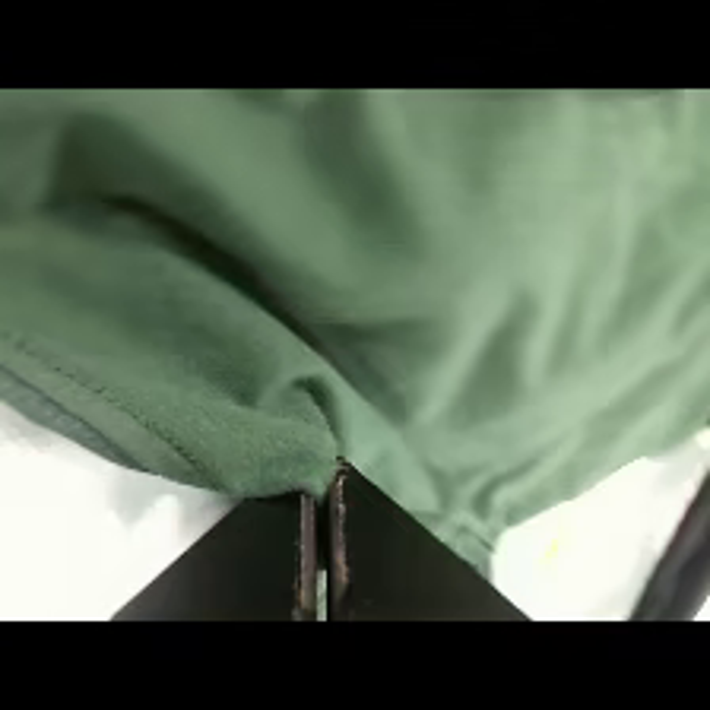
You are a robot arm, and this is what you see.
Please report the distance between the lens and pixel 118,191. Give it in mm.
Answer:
143 millimeters
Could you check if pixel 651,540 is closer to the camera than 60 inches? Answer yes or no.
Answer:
yes
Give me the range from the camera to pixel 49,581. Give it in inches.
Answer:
7.0 inches
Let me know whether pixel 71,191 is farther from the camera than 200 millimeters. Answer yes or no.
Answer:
no
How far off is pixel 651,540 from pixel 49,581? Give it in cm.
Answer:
56.9 centimeters
